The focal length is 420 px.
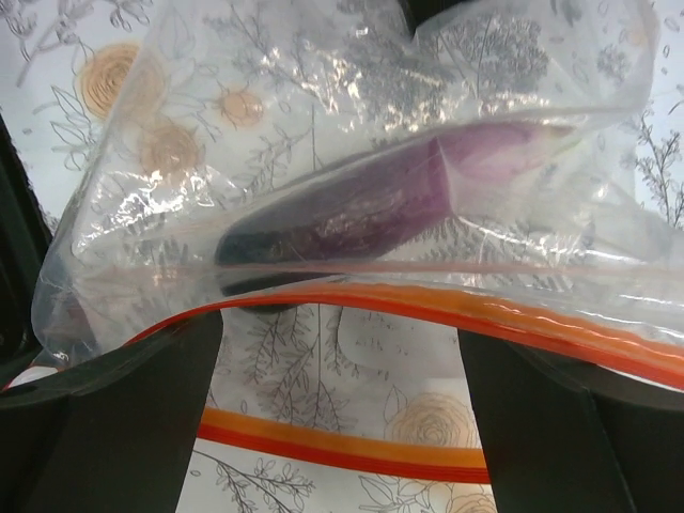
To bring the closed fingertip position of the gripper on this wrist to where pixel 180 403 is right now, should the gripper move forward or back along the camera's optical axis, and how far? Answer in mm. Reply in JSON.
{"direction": "back", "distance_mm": 38}

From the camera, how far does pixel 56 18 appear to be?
19.6cm

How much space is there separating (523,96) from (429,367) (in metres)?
0.138

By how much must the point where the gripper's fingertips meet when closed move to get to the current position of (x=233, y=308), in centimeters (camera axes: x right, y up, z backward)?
(-4.7, -0.2, -3.6)

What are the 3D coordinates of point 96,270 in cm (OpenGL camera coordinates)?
(-10.5, -0.4, -17.8)

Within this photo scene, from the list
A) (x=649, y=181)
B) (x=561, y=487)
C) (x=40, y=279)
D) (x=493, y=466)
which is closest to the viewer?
(x=561, y=487)

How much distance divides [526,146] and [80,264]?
0.209 metres

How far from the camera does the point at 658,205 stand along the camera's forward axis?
0.660ft

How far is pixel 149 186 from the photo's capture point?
0.189 meters

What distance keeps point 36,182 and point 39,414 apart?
6.56 inches

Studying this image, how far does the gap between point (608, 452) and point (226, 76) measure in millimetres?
201

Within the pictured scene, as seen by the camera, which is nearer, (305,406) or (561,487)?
(561,487)

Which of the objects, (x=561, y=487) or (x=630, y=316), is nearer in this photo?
(x=561, y=487)

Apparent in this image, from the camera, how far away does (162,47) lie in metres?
0.197

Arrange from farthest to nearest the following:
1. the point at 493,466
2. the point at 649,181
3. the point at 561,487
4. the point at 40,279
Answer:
the point at 649,181 → the point at 40,279 → the point at 493,466 → the point at 561,487

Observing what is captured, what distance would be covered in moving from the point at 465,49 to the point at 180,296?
0.179 m

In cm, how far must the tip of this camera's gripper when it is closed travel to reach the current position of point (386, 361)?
4.9

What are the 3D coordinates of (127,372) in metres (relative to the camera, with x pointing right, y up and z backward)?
(-0.044, -0.023, -0.086)

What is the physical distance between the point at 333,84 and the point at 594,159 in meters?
0.131

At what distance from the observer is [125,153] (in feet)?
0.624

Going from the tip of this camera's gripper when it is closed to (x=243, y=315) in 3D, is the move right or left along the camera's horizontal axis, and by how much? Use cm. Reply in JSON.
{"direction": "left", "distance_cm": 4.2}

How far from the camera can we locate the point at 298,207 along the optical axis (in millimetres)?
190

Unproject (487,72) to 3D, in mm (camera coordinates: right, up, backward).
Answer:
(71, 93, -204)

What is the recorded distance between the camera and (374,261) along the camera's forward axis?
19.0 cm

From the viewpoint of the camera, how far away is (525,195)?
198mm

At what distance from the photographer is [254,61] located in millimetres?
198
